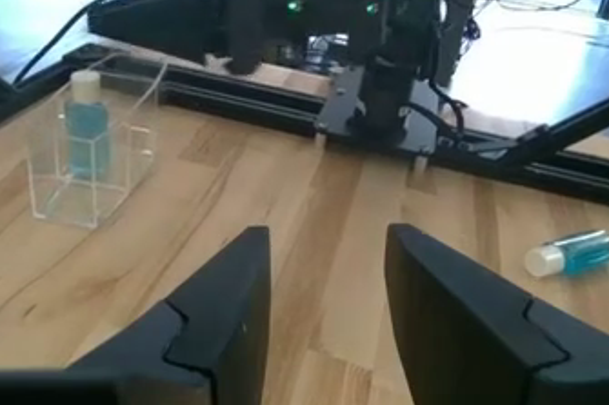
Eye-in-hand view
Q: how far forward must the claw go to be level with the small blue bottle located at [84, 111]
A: Approximately 35.9 centimeters
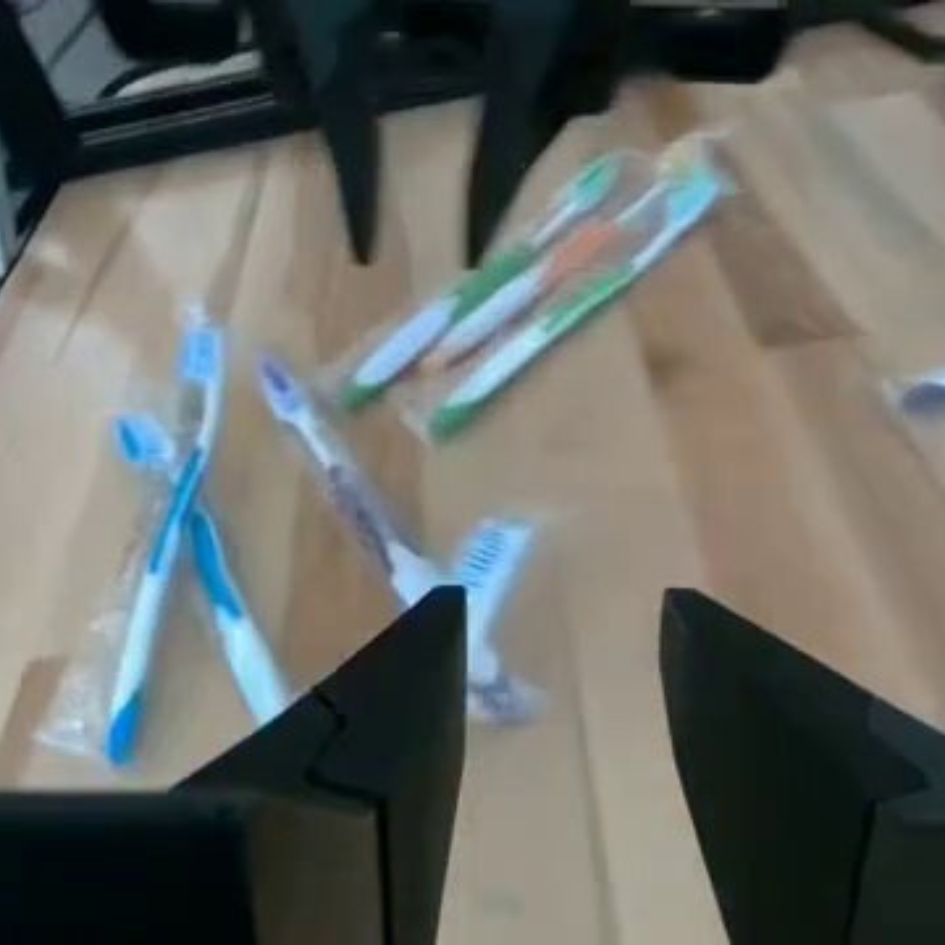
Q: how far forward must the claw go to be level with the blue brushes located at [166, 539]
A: Approximately 16.6 centimeters
